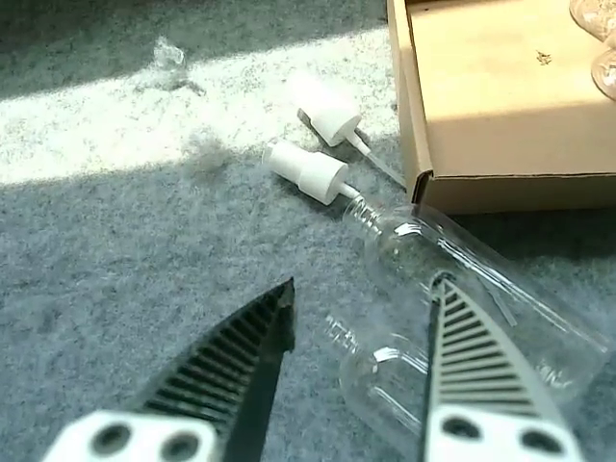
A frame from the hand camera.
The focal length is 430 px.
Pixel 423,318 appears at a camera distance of 19.9 cm.
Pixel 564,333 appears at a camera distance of 18.8 cm.
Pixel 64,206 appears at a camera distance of 24.6 cm.
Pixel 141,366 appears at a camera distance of 20.7 cm.
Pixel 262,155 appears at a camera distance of 24.2 cm.
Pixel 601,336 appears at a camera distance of 18.7 cm.
